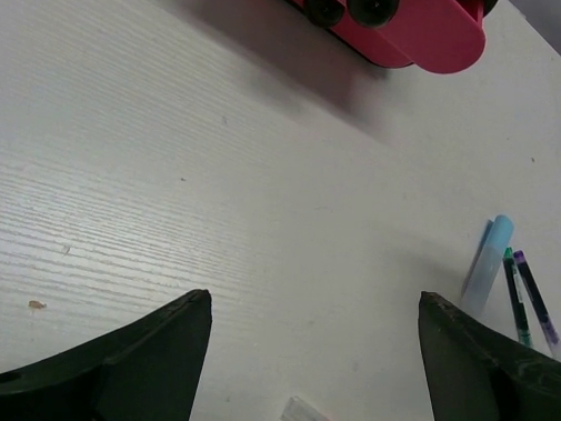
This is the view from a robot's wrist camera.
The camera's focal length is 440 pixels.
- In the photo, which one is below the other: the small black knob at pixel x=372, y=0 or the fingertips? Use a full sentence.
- In the photo, the fingertips are below the small black knob at pixel x=372, y=0.
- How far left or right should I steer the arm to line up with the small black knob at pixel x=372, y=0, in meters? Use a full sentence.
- The side offset from the fingertips to the small black knob at pixel x=372, y=0 works out to 0.029 m to the right.
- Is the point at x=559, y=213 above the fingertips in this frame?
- Yes.
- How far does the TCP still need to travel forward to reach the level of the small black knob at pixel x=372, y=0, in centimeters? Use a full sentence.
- The forward offset of the small black knob at pixel x=372, y=0 from the gripper's fingertips along the gripper's axis is 18.3 cm.
